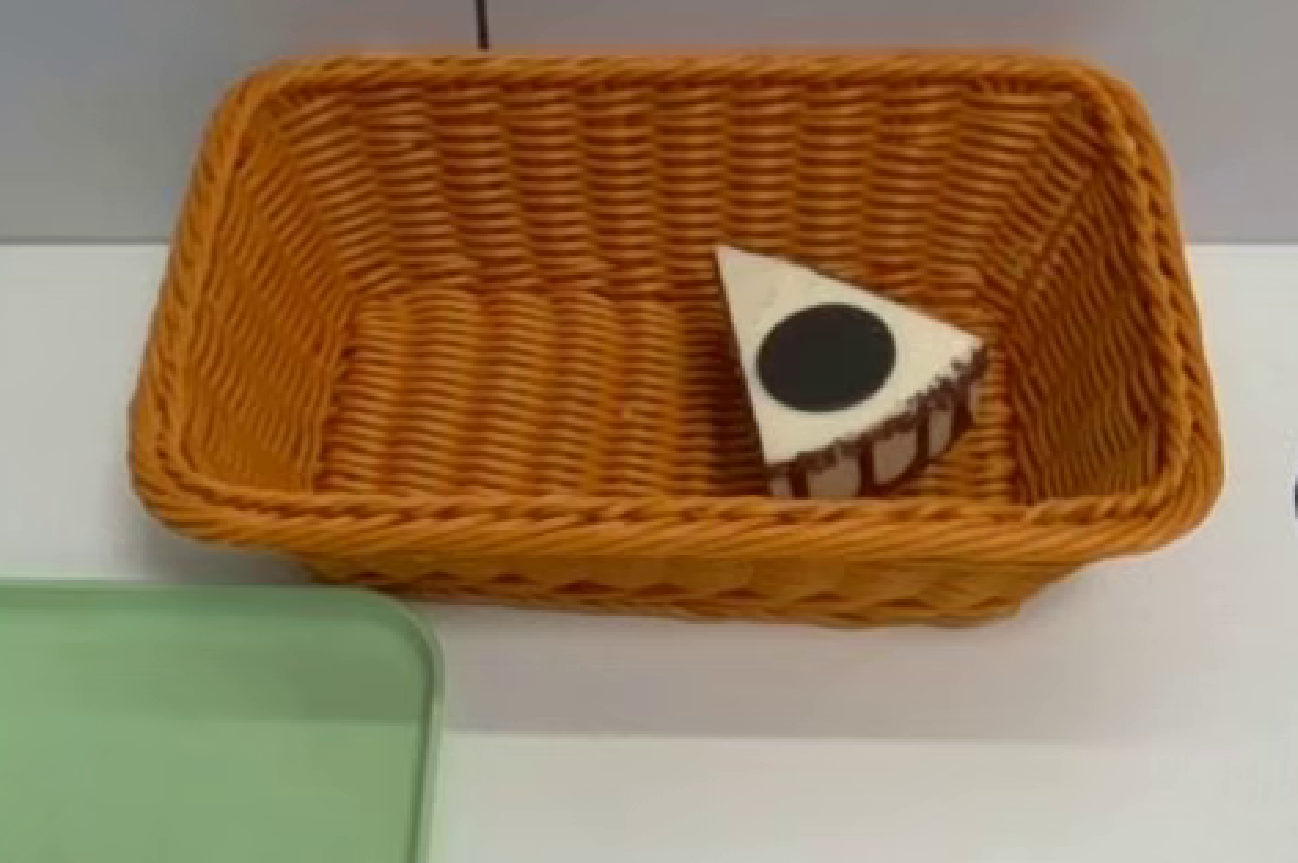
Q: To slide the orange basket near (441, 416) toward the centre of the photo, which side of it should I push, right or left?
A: left
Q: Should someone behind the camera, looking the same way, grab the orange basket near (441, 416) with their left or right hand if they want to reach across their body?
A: right
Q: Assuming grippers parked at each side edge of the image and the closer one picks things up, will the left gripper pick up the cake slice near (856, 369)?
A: no
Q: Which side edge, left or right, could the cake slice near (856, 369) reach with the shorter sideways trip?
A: right
